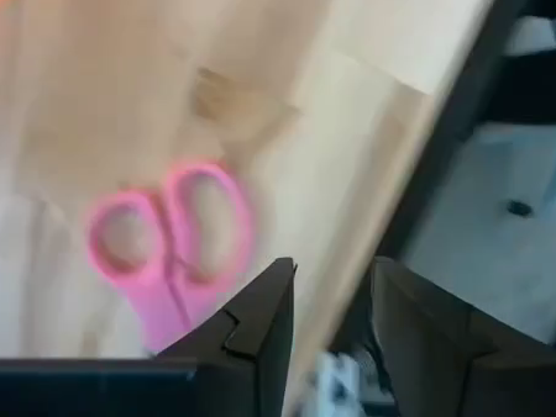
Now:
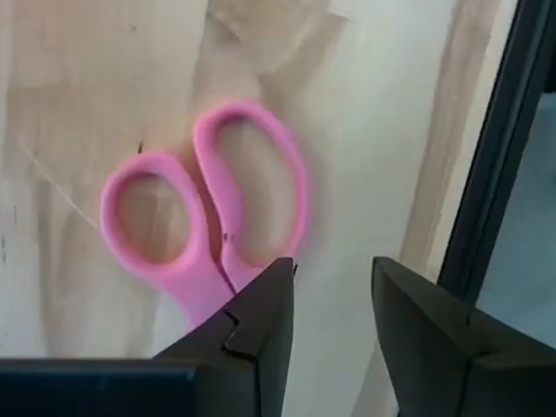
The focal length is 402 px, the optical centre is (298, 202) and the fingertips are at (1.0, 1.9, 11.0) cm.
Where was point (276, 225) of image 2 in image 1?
[220, 255]
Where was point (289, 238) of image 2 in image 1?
[230, 266]
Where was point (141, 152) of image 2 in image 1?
[123, 190]
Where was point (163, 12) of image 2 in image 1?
[157, 90]
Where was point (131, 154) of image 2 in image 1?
[115, 191]
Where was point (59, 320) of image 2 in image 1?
[37, 316]
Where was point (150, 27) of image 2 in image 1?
[143, 100]
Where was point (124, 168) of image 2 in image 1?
[108, 201]
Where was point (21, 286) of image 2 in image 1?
[11, 282]
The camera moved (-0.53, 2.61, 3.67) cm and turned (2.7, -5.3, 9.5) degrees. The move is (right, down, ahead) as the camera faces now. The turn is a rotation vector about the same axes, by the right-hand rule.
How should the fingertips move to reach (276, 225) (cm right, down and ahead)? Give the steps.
Same point in image 1: (220, 255)
Lens distortion: small
Without the rotation = (220, 255) rotated by (-2.7, 5.3, -9.5) degrees = (269, 283)
Parallax in y = 283 - 225 = 58 px
Pixels from centre = 283 - 202 = 81 px
Depth = (focal length * move down - pixels from centre * move ahead) / parallax = (402 * 2.61 - 81 * 3.67) / 58 = (1049.22 - 297.27) / 58 = 751.95 / 58 = 13.0 cm
Right of the camera = (x - centre x) * depth / focal length = (276 - 298) * 13.0 / 402 = -0.7 cm
Down from the camera = (y - centre y) * depth / focal length = (225 - 202) * 13.0 / 402 = 0.7 cm
From the fingertips = (right, down, depth) - fingertips = (-0.7, 0.7, 13.0) - (1.0, 1.9, 11.0) = (-1.7, -1.2, 2.0) cm
Is that point where the fingertips would close? no
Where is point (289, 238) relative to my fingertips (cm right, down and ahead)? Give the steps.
Same point in image 1: (230, 266)
Lens distortion: small
Without the rotation = (230, 266) rotated by (-2.7, 5.3, -9.5) degrees = (280, 292)
Parallax in y = 292 - 238 = 54 px
Pixels from centre = 292 - 202 = 90 px
Depth = (focal length * move down - pixels from centre * move ahead) / parallax = (402 * 2.61 - 90 * 3.67) / 54 = (1049.22 - 330.3) / 54 = 718.92 / 54 = 13.3 cm
Right of the camera = (x - centre x) * depth / focal length = (289 - 298) * 13.3 / 402 = -0.3 cm
Down from the camera = (y - centre y) * depth / focal length = (238 - 202) * 13.3 / 402 = 1.2 cm
From the fingertips = (right, down, depth) - fingertips = (-0.3, 1.2, 13.3) - (1.0, 1.9, 11.0) = (-1.3, -0.7, 2.3) cm
Is that point where the fingertips would close? no
